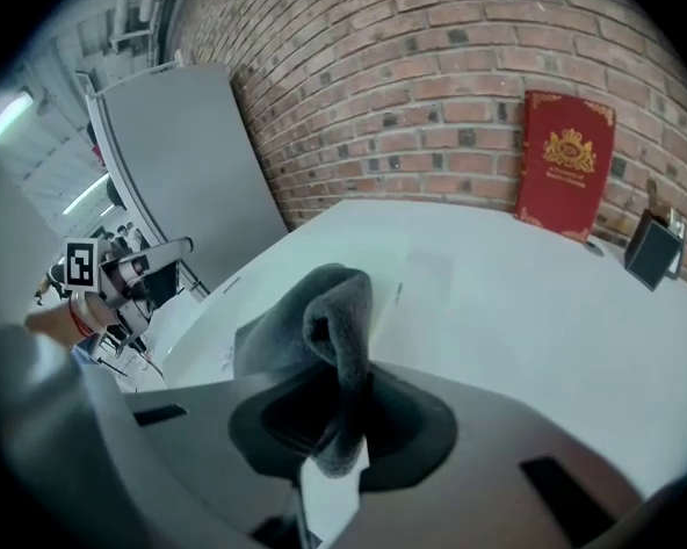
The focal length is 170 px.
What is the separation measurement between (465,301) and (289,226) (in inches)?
39.12

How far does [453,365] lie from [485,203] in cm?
42.0

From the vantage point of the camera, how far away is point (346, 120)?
417 millimetres

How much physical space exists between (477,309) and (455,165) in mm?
365

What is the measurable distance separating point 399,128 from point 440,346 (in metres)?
0.50

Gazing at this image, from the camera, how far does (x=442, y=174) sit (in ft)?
1.23

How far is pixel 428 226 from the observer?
35.3cm

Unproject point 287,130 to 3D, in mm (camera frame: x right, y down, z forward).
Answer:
(-225, -560, 553)

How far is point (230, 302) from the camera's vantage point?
0.33 meters

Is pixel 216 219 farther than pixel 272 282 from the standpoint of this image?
Yes

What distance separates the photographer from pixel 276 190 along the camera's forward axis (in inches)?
33.46

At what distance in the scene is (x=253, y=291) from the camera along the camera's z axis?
336 mm

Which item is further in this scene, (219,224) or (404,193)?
(219,224)

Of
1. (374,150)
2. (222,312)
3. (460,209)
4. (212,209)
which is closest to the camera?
(222,312)

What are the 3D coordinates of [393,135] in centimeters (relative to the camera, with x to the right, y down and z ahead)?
(13.1, -37.0, 38.0)

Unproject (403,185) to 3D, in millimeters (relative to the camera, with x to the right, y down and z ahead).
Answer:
(174, -263, 463)

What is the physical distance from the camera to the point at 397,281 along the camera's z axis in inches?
10.30

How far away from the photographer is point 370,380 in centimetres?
8.6

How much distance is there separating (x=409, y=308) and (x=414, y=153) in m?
0.41

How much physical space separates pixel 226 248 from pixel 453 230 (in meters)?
0.81

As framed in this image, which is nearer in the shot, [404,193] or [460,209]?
[460,209]

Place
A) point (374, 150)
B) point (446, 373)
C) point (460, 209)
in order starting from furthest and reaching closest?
point (374, 150) → point (460, 209) → point (446, 373)

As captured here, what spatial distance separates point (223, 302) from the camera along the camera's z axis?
0.34m
